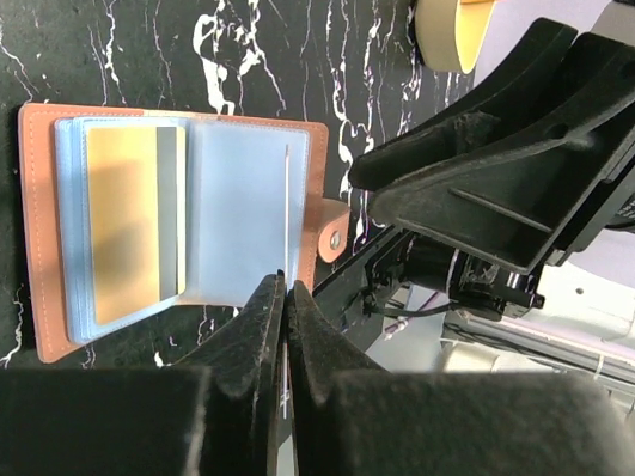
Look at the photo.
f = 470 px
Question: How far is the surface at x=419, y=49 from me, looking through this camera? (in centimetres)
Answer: 48

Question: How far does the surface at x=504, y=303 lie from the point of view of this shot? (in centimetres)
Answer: 49

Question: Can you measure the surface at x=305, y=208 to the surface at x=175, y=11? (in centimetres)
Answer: 11

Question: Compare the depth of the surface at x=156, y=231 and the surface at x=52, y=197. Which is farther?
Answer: surface at x=156, y=231

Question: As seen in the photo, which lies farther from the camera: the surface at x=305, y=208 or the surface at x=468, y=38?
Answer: surface at x=468, y=38

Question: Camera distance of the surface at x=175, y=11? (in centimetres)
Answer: 21

